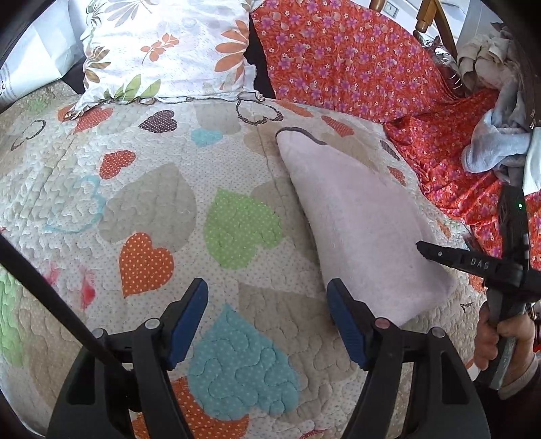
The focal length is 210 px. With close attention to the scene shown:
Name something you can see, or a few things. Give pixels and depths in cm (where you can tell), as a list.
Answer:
- white floral pillow (169, 50)
- pale pink folded garment (365, 218): 20.4 cm
- heart-patterned quilt (152, 203): 19.9 cm
- orange flowered cloth (355, 61): 41.1 cm

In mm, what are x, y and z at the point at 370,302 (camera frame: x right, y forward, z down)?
(80, 140, 59)

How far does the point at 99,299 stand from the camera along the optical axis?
124 millimetres

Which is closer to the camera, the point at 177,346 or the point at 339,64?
the point at 177,346

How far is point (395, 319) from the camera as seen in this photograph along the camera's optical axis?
0.137 metres

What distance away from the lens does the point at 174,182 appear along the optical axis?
0.737ft

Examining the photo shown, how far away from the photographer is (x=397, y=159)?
18.29 inches

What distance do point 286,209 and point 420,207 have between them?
34.2cm

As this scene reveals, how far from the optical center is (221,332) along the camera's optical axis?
0.143m

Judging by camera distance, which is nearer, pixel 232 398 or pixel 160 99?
pixel 232 398

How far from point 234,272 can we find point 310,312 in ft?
0.250

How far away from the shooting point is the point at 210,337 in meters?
0.139

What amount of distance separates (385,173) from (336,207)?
0.294 meters

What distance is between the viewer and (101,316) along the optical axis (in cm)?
11.6

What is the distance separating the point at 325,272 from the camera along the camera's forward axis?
0.174 meters

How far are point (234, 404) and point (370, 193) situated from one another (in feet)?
0.920

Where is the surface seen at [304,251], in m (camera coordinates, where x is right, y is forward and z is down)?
(0.037, 0.208, 0.026)

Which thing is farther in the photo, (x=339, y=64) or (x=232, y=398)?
(x=339, y=64)
